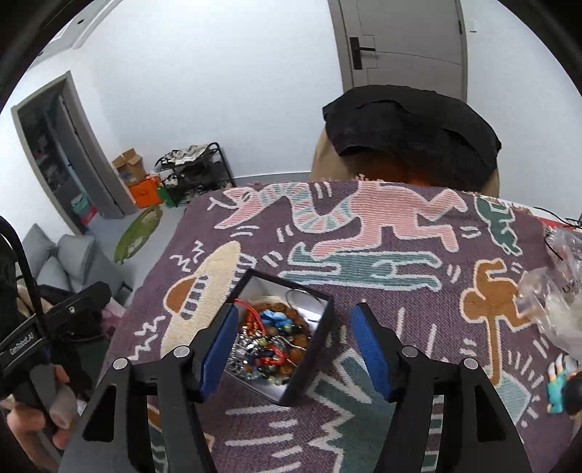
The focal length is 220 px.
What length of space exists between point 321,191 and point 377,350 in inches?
13.16

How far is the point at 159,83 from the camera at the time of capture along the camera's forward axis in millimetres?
1194

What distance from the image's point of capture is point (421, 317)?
230 millimetres

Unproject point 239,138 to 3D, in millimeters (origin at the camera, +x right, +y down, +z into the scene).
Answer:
(-437, -894, 1584)

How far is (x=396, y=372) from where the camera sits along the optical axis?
0.066 metres

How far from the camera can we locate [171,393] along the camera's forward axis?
0.053 m

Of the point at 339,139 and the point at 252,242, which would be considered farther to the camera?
the point at 339,139

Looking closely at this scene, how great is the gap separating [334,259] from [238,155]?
1.703 meters

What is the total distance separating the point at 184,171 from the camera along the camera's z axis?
1675 millimetres

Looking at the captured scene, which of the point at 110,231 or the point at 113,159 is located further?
the point at 110,231

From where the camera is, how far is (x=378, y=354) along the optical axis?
0.253 ft

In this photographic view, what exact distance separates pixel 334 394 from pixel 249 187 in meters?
0.382

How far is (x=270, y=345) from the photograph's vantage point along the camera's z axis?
0.210 metres

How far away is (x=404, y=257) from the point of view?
0.290 meters

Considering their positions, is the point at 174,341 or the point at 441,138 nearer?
the point at 174,341

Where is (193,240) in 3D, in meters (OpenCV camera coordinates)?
(-0.191, -0.019, 0.397)

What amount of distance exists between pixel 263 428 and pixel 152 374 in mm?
184

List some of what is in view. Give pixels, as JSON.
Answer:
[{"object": "small teal figurine", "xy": [558, 389]}]
